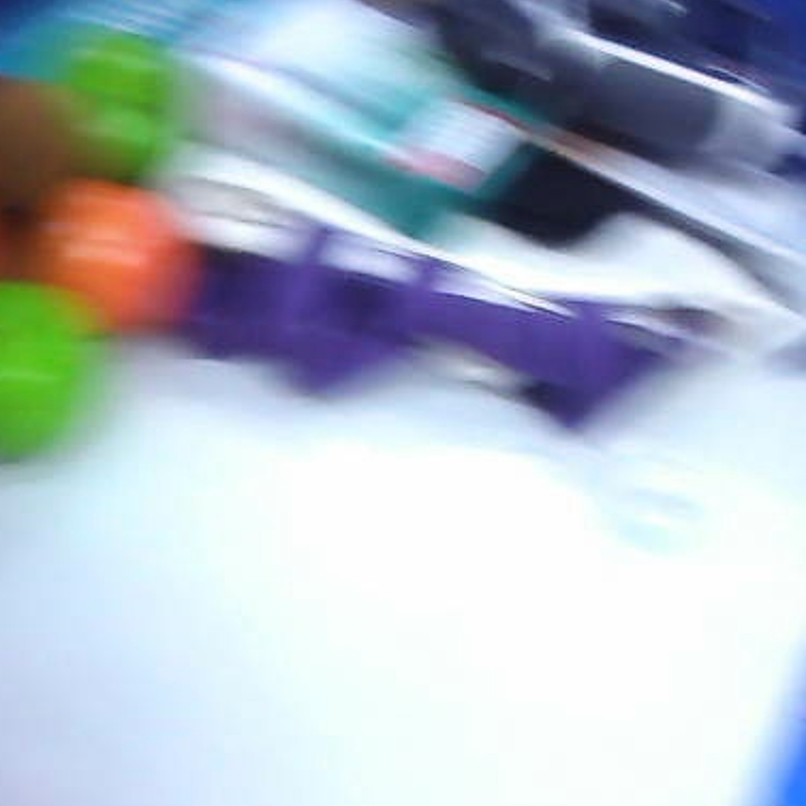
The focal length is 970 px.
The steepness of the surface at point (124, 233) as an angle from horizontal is 47°.
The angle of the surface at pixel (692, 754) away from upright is 90°.
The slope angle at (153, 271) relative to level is 65°.
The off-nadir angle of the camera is 42°.
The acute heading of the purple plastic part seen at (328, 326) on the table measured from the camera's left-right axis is 7°.
